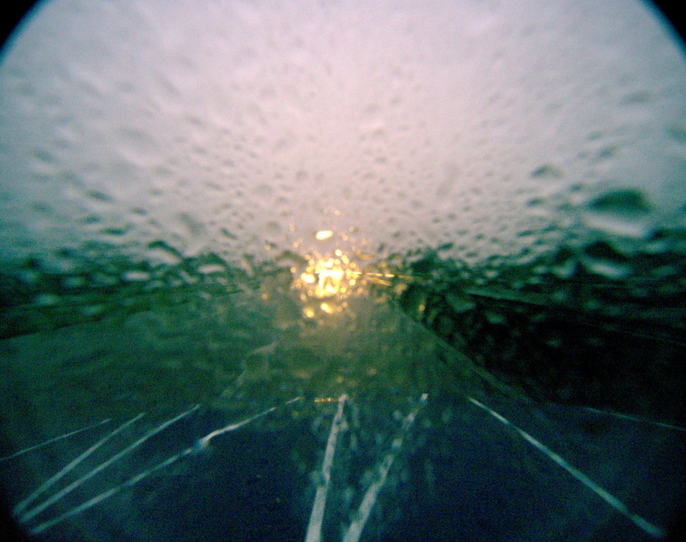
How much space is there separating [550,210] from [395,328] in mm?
32030

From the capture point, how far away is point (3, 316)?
17277 millimetres

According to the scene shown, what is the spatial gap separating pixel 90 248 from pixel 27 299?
1597 centimetres

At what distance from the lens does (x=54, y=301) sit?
28.4 meters

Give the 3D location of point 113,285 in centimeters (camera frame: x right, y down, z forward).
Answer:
(-4188, 208, 4362)

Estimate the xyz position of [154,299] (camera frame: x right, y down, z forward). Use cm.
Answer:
(-2279, 310, 2897)

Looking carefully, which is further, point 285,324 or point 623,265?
point 623,265

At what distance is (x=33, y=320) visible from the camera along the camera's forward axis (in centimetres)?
1501

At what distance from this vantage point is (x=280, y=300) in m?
15.0

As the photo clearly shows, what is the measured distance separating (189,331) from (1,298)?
32995 millimetres

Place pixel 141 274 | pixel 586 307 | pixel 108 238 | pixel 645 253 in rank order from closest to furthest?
pixel 586 307 → pixel 645 253 → pixel 108 238 → pixel 141 274

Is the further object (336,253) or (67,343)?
(67,343)

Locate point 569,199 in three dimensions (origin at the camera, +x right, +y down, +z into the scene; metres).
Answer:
(20.25, -6.66, 21.71)

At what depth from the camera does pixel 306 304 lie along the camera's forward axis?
12.7 m

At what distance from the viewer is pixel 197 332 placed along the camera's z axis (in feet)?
23.9

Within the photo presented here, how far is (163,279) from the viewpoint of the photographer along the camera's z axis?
5154 cm

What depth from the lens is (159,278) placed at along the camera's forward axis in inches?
1999

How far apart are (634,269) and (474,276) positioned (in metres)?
15.3

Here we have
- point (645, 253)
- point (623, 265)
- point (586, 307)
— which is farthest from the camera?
point (623, 265)

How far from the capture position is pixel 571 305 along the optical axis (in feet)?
11.7

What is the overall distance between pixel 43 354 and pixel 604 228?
33443 mm

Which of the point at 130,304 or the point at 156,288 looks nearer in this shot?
the point at 130,304

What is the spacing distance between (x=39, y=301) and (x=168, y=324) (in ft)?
112
